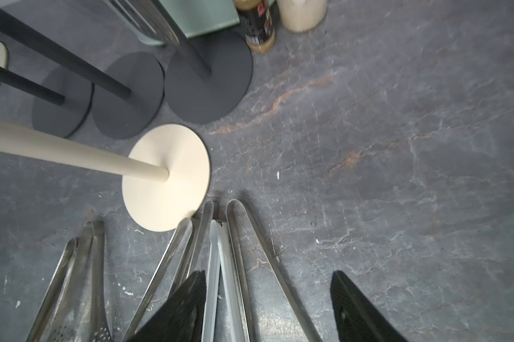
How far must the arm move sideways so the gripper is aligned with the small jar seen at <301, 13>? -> right 3.9 centimeters
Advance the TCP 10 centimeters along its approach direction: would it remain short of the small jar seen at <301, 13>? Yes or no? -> yes
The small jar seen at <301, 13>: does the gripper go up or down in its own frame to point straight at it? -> up
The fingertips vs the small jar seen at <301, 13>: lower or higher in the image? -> lower
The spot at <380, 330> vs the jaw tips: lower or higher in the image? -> lower
